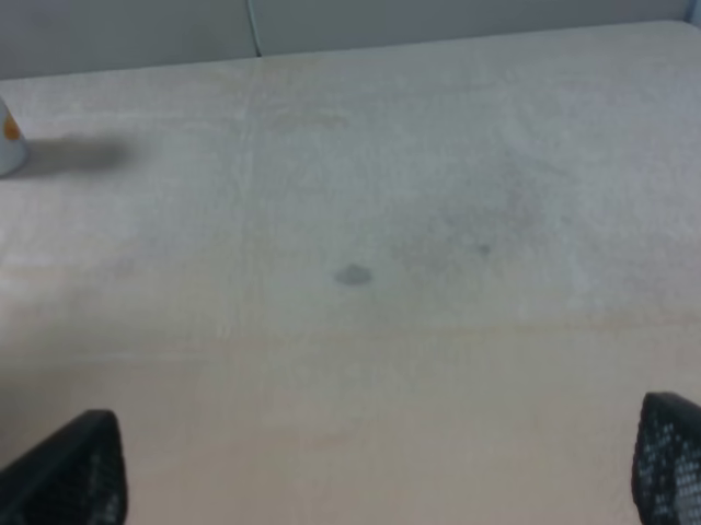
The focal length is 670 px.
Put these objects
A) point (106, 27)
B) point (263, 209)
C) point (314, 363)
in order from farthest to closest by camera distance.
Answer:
point (106, 27)
point (263, 209)
point (314, 363)

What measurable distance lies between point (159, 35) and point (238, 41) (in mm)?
79

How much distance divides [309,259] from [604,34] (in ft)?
1.414

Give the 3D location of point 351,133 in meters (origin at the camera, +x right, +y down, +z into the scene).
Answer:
(-0.002, -0.117, 0.604)

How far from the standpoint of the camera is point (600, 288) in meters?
0.472

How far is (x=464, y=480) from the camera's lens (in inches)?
14.89

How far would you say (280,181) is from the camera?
1.845 feet

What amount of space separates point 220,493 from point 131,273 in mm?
191

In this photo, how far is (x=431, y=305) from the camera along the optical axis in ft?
1.527

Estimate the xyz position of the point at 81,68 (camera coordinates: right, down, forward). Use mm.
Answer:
(-284, -205, 706)

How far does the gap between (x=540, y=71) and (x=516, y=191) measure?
0.184m

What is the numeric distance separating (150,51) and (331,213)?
31.3 cm

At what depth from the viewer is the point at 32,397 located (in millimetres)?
427

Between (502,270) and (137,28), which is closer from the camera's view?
(502,270)

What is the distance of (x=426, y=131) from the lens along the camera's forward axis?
1.975ft

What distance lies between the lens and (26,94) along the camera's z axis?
665 mm

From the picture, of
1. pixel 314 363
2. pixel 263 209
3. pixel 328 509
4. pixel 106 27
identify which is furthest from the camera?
pixel 106 27

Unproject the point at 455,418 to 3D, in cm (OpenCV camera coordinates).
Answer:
(6.2, 9.4, 40.5)

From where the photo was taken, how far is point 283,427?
406 millimetres

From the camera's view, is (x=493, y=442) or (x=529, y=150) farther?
(x=529, y=150)

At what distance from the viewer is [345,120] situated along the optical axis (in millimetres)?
617

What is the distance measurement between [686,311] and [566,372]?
10.2 centimetres
